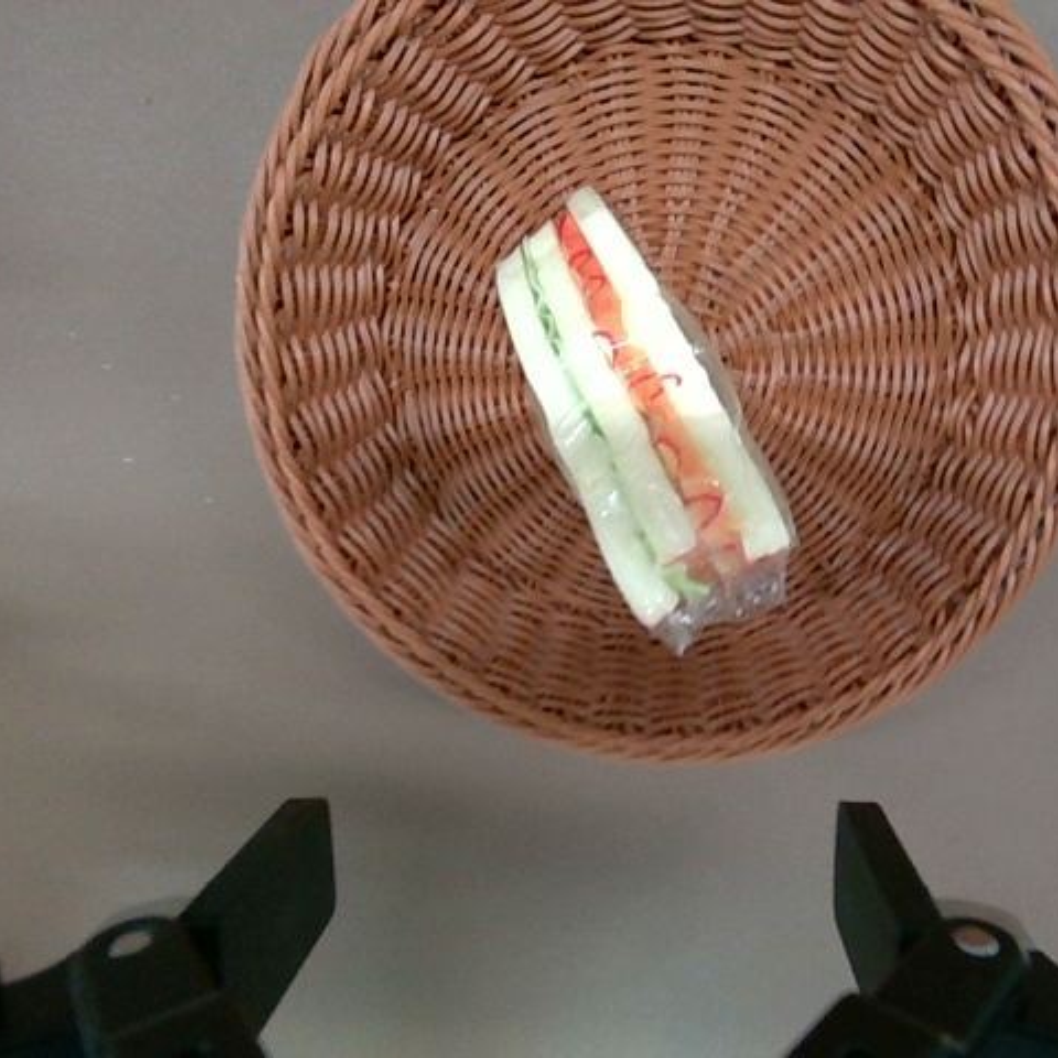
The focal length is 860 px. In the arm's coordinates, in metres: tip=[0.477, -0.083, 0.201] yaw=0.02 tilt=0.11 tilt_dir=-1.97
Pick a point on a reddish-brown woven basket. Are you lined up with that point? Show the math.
Reddish-brown woven basket: pixel (860, 186)
Going straight down, the gripper lands at: (643, 539)
Error right in the image ≈ 0.080 m
Error up in the image ≈ 0.134 m
Image right, in the arm's axes = (cos(yaw), sin(yaw)) = (cos(0.02), sin(0.02)) = (1.000, 0.020)
Image up, in the arm's axes = (-sin(yaw), cos(yaw)) = (-0.020, 1.000)
Move = error right · image right + error up · image up = 0.080 · (1.000, 0.020) + 0.134 · (-0.020, 1.000) = (0.077, 0.136) m
New position = tip + move = (0.477, -0.083) + (0.077, 0.136) = (0.554, 0.053) m
Length of the move = √(0.077² + 0.136²) = 0.156 m
Lined up (within 0.02 m)? 0.156 ≥ 0.02, so no
